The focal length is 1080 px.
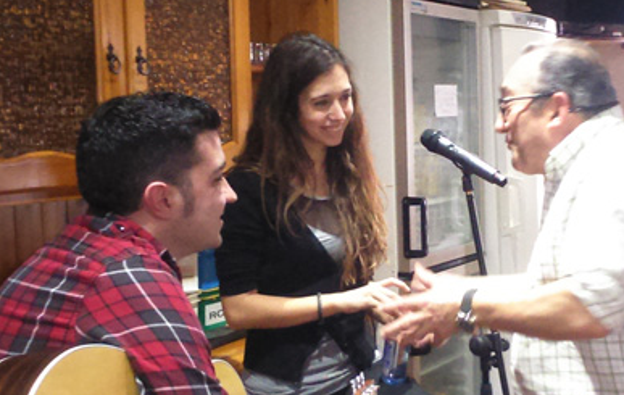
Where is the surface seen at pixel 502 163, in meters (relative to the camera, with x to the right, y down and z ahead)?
(0.69, -0.12, 3.87)

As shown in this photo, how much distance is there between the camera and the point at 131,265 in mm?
1681

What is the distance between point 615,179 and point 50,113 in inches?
50.5

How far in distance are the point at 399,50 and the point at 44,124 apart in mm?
1244

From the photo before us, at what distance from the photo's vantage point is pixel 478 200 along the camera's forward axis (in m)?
3.81

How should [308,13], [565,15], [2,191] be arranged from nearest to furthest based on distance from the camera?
1. [2,191]
2. [308,13]
3. [565,15]

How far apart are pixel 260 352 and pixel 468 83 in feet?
5.72

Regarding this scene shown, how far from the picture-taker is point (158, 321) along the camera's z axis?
163 cm

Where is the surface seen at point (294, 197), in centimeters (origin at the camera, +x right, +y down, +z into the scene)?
(-4, 0, 243)

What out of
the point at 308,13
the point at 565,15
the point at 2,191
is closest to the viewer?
the point at 2,191

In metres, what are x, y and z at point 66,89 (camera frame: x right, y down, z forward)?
(-0.54, -0.24, 2.49)

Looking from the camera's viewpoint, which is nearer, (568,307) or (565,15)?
(568,307)

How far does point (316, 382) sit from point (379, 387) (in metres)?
0.16

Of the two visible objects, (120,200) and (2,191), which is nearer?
(120,200)

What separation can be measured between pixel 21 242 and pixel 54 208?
140 millimetres

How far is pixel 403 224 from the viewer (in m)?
3.33

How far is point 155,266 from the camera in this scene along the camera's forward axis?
5.64ft

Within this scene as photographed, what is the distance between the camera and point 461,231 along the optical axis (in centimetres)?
389

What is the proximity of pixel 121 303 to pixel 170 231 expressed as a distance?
0.28 m

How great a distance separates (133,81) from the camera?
258 cm

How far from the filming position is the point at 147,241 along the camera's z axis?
178cm

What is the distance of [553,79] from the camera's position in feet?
6.45

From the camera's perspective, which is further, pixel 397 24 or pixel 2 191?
pixel 397 24
